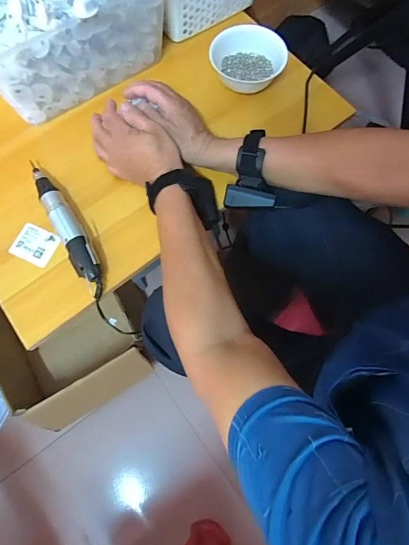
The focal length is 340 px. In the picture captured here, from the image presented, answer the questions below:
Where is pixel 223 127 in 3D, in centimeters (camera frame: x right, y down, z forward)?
(2.9, -23.7, 54.2)

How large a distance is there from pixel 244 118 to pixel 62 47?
278 mm

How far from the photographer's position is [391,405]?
0.792 feet

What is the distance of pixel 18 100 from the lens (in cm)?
45.8

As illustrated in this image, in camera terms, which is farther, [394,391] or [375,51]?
[375,51]

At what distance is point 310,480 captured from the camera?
0.193m

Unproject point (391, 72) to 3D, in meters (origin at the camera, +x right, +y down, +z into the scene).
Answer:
(0.599, -0.650, 1.087)

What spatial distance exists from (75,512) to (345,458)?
2.791 feet

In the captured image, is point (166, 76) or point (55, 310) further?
point (166, 76)

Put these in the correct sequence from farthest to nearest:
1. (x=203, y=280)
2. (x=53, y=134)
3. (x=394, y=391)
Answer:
(x=53, y=134) > (x=203, y=280) > (x=394, y=391)

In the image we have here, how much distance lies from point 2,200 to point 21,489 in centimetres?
69.8

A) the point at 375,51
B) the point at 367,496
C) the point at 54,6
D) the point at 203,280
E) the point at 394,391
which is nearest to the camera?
the point at 367,496

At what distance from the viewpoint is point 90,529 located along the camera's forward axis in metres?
0.812

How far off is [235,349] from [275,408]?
0.254 ft

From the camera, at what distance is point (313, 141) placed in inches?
16.39

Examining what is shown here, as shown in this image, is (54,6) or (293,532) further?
(54,6)

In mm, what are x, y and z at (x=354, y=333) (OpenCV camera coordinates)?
(172, 67, 408)

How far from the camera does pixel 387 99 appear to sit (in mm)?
1117

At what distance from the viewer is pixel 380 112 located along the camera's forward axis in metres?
1.129

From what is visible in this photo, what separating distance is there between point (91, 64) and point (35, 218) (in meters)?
0.240

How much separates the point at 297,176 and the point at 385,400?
0.276 m

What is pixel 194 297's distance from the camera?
1.145 feet

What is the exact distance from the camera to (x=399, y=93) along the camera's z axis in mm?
1109
